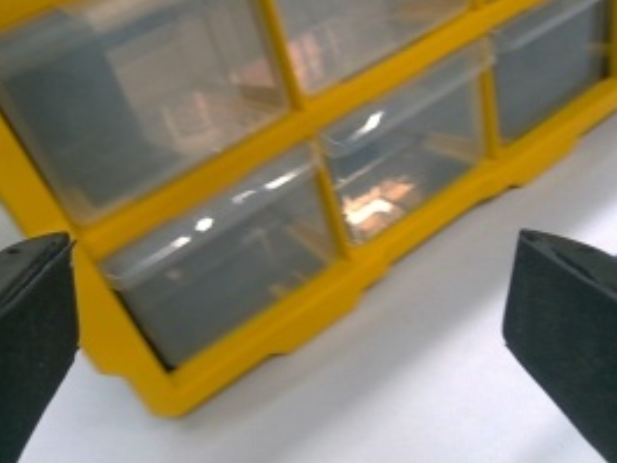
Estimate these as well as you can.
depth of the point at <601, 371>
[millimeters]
82 mm.
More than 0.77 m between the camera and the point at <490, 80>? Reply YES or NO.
NO.
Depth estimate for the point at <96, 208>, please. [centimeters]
It's 20.4 cm away.
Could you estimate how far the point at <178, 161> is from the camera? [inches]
That's 8.6 in.
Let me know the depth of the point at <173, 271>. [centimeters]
Approximately 23.8 cm.
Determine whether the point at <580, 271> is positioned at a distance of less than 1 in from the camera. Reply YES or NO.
NO.
